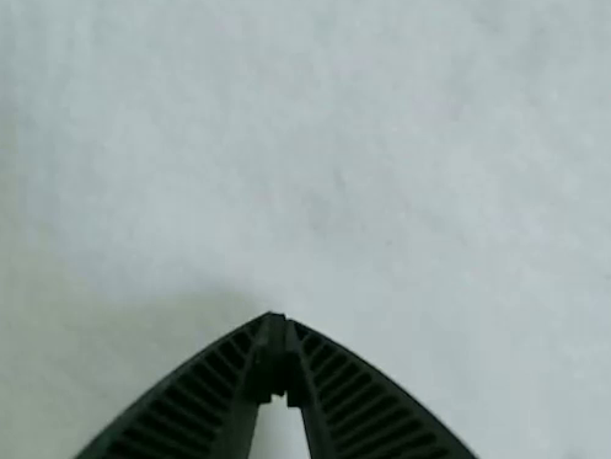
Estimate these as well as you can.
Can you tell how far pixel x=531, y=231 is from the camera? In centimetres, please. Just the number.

13.7

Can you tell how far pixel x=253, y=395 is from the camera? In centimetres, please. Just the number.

11.5

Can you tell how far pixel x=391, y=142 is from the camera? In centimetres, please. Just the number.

14.4

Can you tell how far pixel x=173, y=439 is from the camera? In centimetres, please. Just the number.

9.1

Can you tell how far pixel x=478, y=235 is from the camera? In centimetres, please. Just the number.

13.8

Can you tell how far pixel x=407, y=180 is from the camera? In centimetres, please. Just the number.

14.2

